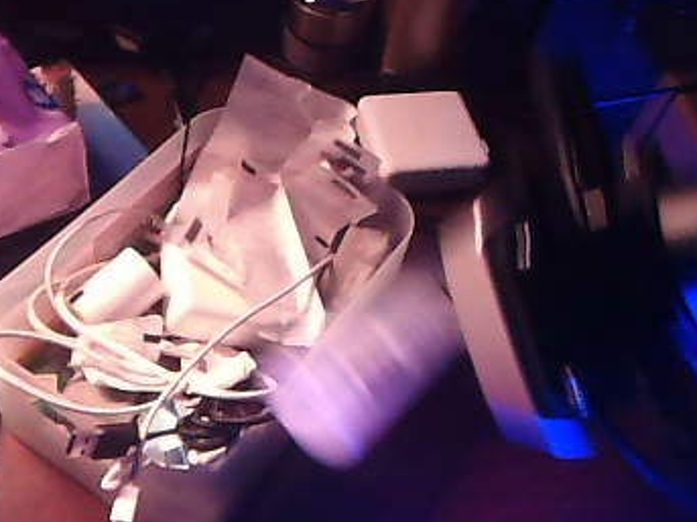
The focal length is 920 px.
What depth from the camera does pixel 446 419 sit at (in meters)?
0.55

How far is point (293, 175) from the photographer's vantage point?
1.761 feet

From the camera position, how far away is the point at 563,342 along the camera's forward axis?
0.29m

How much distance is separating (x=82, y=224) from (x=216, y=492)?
16.2cm

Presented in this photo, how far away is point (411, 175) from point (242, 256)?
0.18m

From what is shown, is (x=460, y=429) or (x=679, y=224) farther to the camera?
(x=460, y=429)

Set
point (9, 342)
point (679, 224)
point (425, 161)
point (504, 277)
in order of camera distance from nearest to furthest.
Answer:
point (504, 277)
point (679, 224)
point (9, 342)
point (425, 161)

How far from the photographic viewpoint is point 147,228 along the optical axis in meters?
0.52

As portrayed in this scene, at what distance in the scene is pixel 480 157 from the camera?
0.66 m

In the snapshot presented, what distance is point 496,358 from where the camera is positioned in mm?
283

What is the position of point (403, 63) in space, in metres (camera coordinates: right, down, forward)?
(0.042, -0.151, 0.715)

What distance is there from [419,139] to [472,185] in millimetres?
50

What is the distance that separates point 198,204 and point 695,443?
1.075 ft

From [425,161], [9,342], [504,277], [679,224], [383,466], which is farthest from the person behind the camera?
[425,161]

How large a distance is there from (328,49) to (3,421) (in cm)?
36.8

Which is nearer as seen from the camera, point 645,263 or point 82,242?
point 645,263

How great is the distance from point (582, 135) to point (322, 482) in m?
0.26

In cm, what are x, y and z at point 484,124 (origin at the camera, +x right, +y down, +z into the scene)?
(10.3, -10.4, 71.5)

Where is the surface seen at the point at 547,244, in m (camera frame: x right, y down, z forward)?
(0.061, -0.005, 0.290)

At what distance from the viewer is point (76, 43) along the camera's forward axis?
69.2cm

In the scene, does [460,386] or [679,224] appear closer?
[679,224]

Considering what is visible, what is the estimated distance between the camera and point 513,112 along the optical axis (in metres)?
0.73

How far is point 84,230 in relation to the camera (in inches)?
19.40
